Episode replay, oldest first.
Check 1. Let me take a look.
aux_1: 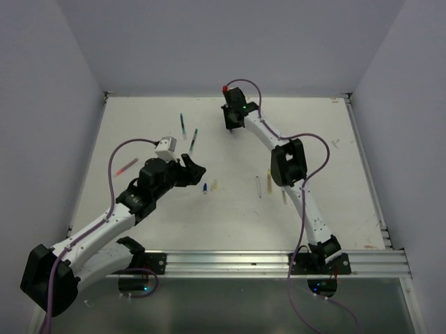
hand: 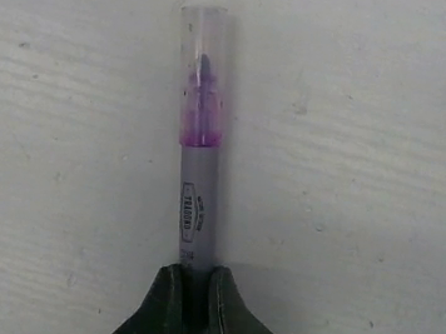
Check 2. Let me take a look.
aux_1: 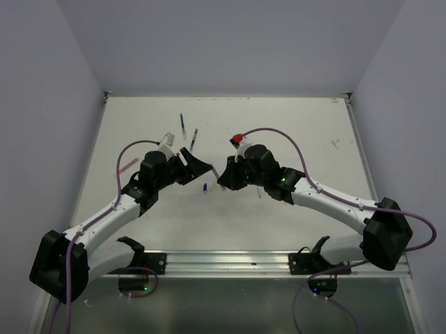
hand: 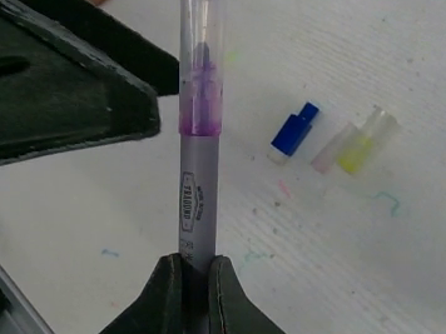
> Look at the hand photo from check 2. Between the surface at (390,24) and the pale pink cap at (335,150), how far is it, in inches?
about 3.1 in
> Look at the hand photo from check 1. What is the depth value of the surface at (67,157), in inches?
about 5.7 in
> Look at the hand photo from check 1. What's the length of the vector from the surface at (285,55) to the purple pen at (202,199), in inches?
about 1.9 in
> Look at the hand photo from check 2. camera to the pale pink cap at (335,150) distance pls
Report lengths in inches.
about 11.5 in
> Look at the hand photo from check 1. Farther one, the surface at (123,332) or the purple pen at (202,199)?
the purple pen at (202,199)
